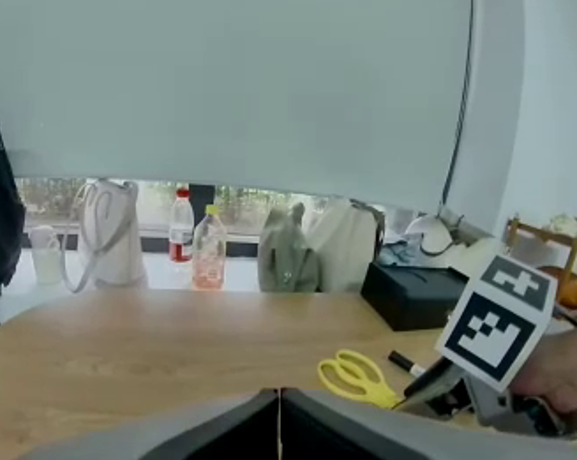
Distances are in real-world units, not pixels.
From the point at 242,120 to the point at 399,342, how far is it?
26.16 inches

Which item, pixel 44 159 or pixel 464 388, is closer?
pixel 464 388

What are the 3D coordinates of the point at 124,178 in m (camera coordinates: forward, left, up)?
(0.652, 0.441, 0.146)

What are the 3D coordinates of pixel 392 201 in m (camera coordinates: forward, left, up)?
(0.950, -0.382, 0.108)

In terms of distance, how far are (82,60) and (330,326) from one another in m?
0.880

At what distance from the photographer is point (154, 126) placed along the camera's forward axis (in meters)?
0.647

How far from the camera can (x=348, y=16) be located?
0.725m

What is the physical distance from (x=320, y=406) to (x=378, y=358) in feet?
1.117

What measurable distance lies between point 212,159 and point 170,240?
9.91 inches

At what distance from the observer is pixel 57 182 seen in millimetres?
624

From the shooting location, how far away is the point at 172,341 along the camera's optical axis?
34.1 cm

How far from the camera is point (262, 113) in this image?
0.730 m

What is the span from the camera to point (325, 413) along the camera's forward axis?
77 mm

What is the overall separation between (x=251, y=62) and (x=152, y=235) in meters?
0.603

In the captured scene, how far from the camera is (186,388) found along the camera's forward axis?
0.866 feet

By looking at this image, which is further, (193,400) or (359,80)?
(359,80)

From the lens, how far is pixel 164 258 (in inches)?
30.46

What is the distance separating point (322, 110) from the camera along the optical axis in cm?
78.2

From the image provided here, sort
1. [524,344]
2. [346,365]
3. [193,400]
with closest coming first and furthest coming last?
1. [524,344]
2. [193,400]
3. [346,365]

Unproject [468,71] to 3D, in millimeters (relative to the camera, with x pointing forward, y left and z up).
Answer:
(911, -735, 669)

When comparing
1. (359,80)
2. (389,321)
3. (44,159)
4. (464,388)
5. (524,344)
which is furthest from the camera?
(359,80)

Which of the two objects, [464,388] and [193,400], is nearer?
[464,388]

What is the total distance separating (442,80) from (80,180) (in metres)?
1.261
